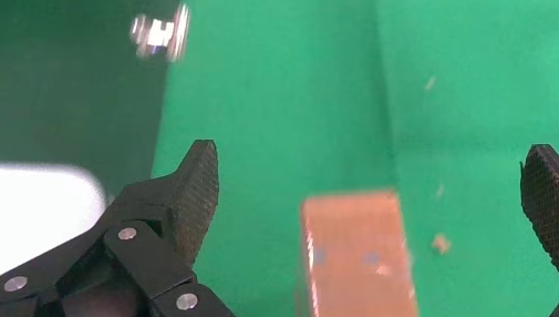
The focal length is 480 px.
- the spot at (103, 283) range from camera: 10 cm
- range to the spot at (94, 277): 10 cm
- the spot at (112, 279) camera range: 10 cm
